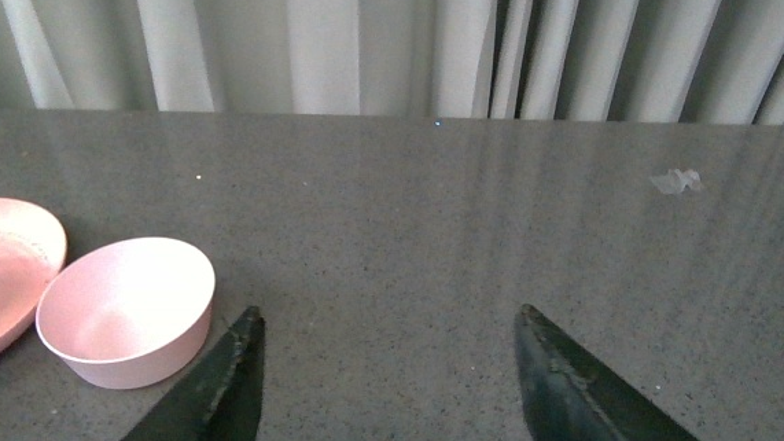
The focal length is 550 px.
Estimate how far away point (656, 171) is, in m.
0.598
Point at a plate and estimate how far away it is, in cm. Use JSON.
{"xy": [10, 245], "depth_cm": 48.7}
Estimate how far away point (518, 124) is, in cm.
70.2
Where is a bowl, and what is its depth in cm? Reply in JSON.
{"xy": [122, 315], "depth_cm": 41.4}
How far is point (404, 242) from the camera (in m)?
0.493
